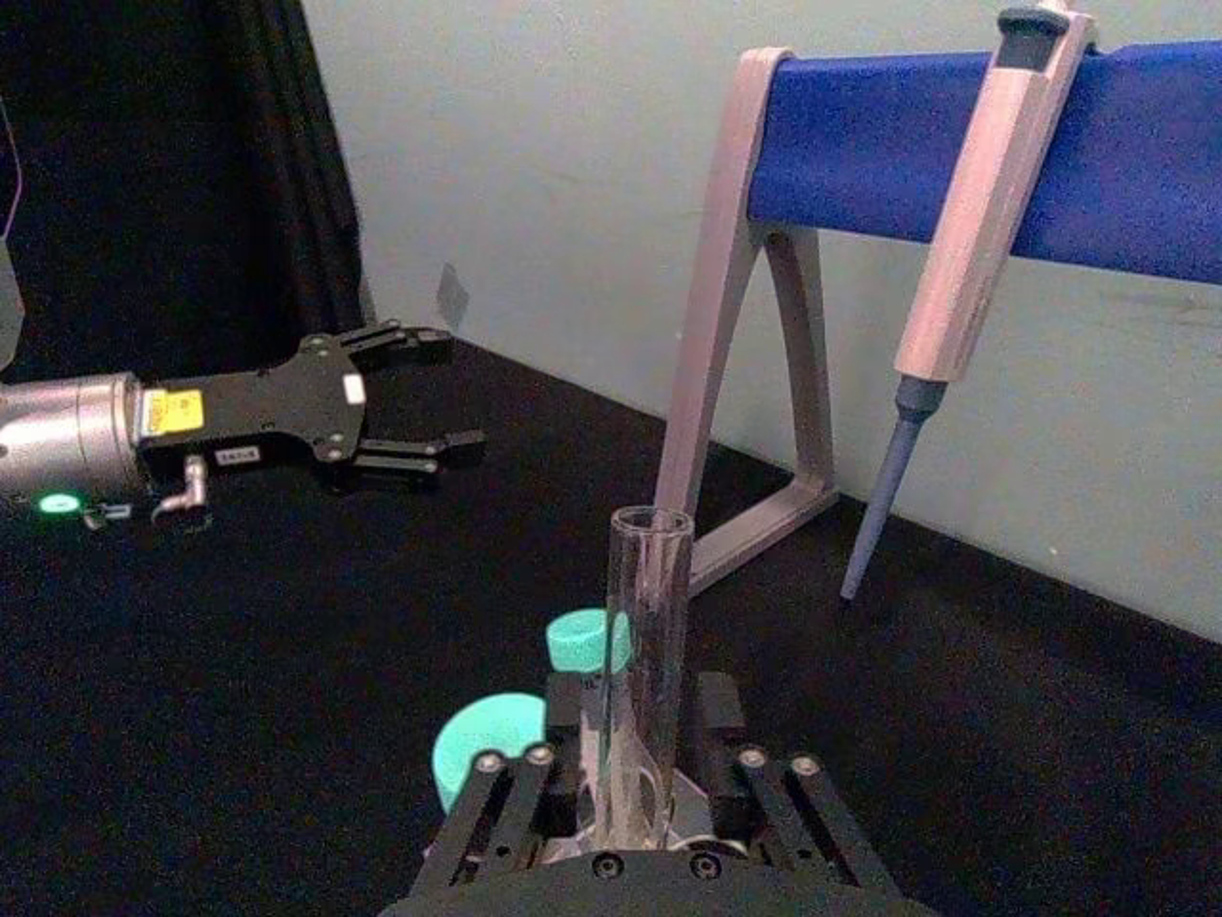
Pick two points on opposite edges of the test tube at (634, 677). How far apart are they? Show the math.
Real size ≈ 1.5 cm
Edge pixels: (605, 676), (681, 681)
Size in pixels = sqrt((681 - 605)^2 + (681 - 676)^2) = 76 px
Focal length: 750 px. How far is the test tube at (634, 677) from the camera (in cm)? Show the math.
Distance = focal length * real size / size in pixels = 750 * 1.5 / 76 = 14.8 cm
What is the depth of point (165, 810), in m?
0.315
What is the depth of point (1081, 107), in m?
0.244
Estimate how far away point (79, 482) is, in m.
0.316
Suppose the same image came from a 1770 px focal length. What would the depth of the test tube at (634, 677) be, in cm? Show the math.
Distance = focal length * real size / size in pixels = 1770 * 1.5 / 76 = 34.9 cm
